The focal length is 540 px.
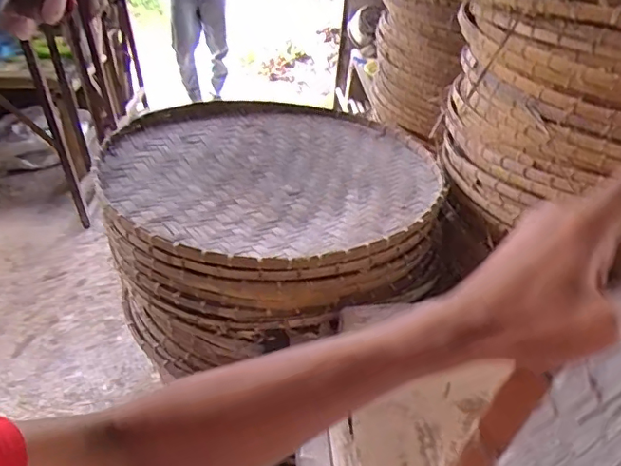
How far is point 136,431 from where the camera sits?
0.341m

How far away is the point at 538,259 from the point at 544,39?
0.766 metres

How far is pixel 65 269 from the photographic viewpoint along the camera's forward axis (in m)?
2.017

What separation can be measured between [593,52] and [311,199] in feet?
1.861

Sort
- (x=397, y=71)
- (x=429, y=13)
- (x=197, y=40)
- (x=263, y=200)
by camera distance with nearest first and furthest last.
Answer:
(x=263, y=200) < (x=429, y=13) < (x=397, y=71) < (x=197, y=40)

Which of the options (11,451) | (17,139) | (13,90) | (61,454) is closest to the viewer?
(11,451)

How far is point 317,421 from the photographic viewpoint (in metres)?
0.319

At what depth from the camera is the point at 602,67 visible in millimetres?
859

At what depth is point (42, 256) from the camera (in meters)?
2.052

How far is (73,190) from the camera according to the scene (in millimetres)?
2216

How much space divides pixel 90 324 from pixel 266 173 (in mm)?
1009

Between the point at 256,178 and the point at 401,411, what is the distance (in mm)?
573

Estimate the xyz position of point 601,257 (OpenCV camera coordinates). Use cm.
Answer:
(13.8, 1.1, 25.5)

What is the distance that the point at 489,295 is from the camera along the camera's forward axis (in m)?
0.272

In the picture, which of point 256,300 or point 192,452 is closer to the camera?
point 192,452

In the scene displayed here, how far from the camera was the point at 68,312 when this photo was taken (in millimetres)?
1870

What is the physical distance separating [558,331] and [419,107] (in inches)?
58.90

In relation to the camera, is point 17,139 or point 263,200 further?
point 17,139

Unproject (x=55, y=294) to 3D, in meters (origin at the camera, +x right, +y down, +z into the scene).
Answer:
(-0.905, 0.217, 1.910)

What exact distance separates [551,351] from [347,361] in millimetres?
104

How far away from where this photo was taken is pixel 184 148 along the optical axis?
1.208 m

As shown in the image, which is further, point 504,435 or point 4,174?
point 4,174

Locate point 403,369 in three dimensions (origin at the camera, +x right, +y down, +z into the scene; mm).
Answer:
(49, 73, 287)
